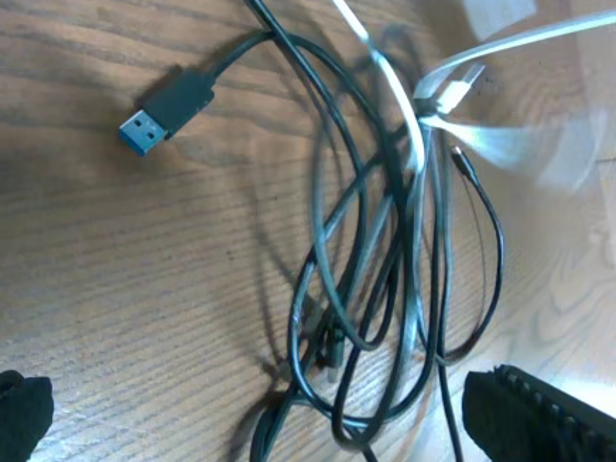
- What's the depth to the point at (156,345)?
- I'd say 0.156 m.
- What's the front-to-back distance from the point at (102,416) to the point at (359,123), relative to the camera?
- 0.135 m.
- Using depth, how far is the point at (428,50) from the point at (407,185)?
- My estimate is 0.124 m.
